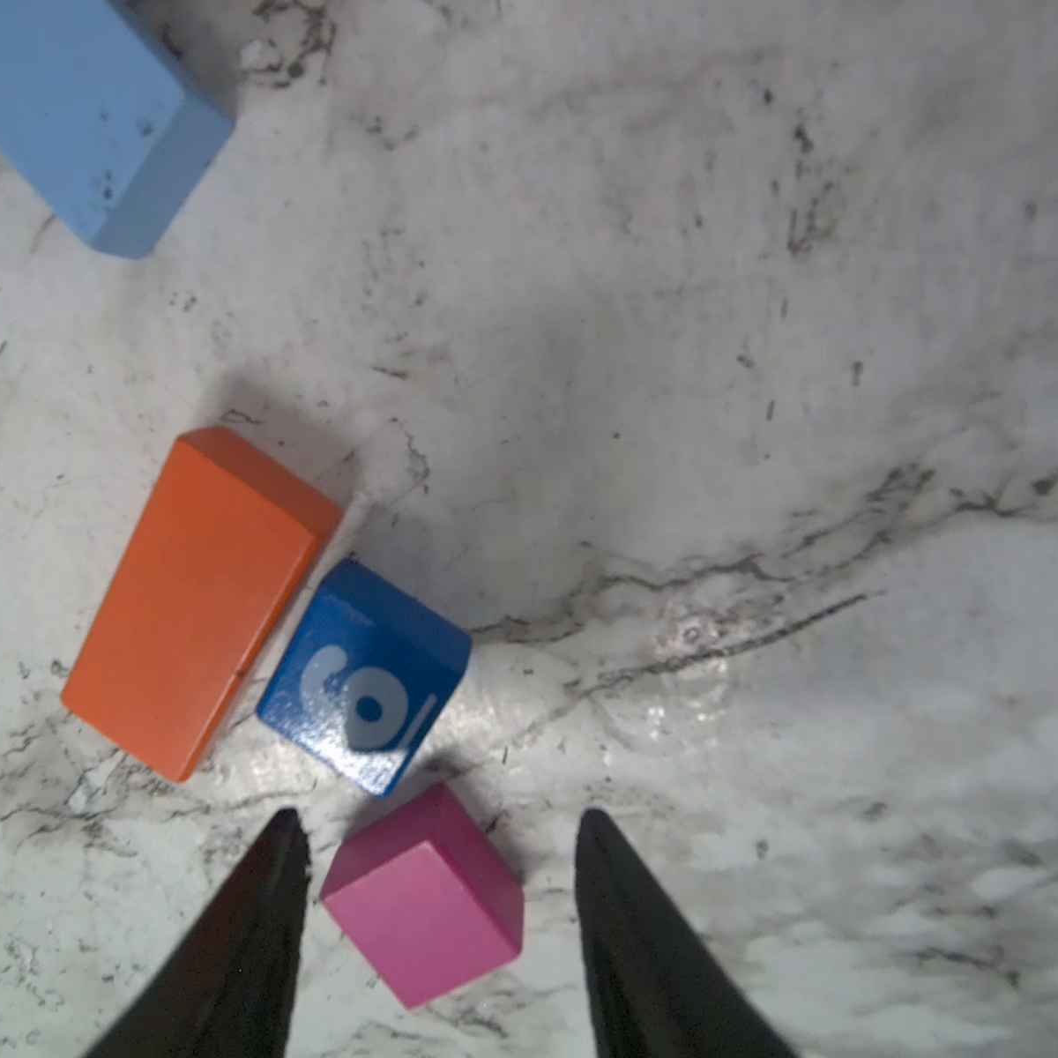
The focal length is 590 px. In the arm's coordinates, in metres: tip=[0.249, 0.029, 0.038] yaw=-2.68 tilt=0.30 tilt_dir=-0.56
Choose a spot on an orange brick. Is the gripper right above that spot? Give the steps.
Orange brick: at (193, 605)
Where the gripper would land: (460, 738)
Gap right in the image ≈ -0.047 m
Gap up in the image ≈ 0.031 m
Image right, in the arm's axes = (cos(yaw), sin(yaw)) = (cos(-2.68), sin(-2.68)) = (-0.895, -0.445)
Image up, in the arm's axes = (-sin(yaw), cos(yaw)) = (0.445, -0.895)
Move = gap right · image right + gap up · image up = -0.047 · (-0.895, -0.445) + 0.031 · (0.445, -0.895) = (0.056, -0.007) m
Goal = tip + move = (0.249, 0.029) + (0.056, -0.007) = (0.305, 0.022) m
Length of the move = √(0.056² + (-0.007)²) = 0.056 m
Lined up (within 0.02 m)? 0.056 ≥ 0.02, so no
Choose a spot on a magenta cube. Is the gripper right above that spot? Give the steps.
Magenta cube: at (422, 902)
Where the gripper would land: (460, 738)
Gap right in the image ≈ -0.006 m
Gap up in the image ≈ -0.025 m
Image right, in the arm's axes = (cos(yaw), sin(yaw)) = (cos(-2.68), sin(-2.68)) = (-0.895, -0.445)
Image up, in the arm's axes = (-sin(yaw), cos(yaw)) = (0.445, -0.895)
Move = gap right · image right + gap up · image up = -0.006 · (-0.895, -0.445) + (-0.025) · (0.445, -0.895) = (-0.006, 0.025) m
Goal = tip + move = (0.249, 0.029) + (-0.006, 0.025) = (0.243, 0.054) m
Length of the move = √((-0.006)² + 0.025²) = 0.026 m
Lined up (within 0.02 m)? 0.026 ≥ 0.02, so no
